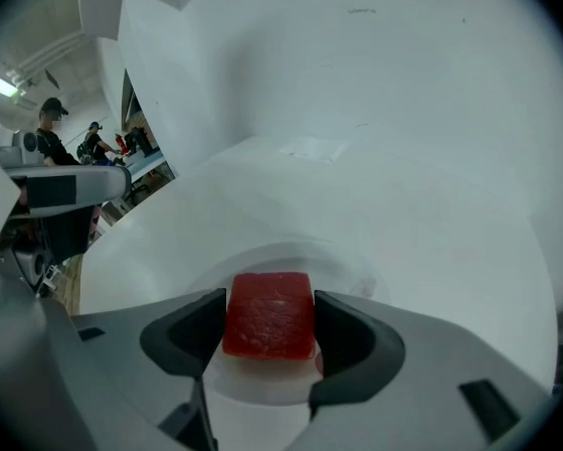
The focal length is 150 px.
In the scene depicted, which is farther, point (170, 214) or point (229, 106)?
point (229, 106)

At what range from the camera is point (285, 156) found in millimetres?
312

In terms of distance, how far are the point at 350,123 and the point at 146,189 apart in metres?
2.52

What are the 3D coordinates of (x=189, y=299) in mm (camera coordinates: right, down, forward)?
(-48, 40, 69)

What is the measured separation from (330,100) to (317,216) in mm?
266

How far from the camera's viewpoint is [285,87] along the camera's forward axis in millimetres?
284

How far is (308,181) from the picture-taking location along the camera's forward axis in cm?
24.4

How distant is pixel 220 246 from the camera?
0.19 metres

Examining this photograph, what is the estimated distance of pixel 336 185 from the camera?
22.7 cm

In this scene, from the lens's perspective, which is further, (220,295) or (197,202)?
(197,202)

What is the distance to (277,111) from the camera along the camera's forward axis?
344 mm

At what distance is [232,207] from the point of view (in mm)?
233

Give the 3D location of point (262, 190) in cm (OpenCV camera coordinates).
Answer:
(-3.1, -5.8, 24.8)

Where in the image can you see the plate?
(357, 271)

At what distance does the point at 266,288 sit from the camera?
0.307ft

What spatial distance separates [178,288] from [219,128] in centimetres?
62.6

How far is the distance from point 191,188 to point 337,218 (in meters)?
0.29

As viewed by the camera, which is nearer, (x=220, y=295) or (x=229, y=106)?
(x=220, y=295)
